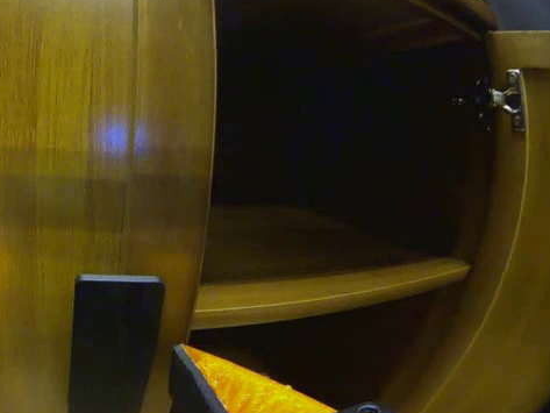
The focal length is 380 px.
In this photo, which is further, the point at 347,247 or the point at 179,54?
the point at 347,247

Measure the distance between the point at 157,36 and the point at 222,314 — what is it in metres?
0.142

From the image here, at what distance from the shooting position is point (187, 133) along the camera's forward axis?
0.135 m

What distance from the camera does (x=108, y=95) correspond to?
119 millimetres

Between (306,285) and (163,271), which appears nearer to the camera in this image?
(163,271)

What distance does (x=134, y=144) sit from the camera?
0.417 feet

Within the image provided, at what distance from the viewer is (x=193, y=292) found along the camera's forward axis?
0.496ft

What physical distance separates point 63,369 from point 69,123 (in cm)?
12.6

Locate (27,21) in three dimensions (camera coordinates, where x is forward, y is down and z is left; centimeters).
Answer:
(9.7, -7.8, 8.0)

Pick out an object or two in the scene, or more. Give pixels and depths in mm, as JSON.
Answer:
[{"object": "shelf", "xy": [326, 286], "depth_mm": 225}]

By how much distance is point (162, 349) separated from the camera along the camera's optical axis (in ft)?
0.494

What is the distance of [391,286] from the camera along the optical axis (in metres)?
0.239

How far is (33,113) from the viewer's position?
0.351ft

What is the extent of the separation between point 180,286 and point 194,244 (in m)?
0.021

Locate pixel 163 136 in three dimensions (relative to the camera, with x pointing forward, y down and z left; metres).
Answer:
(0.131, -0.029, 0.040)

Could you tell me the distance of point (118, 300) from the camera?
12.9 centimetres

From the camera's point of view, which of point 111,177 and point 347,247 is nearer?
point 111,177

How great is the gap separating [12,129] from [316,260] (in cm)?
22.6
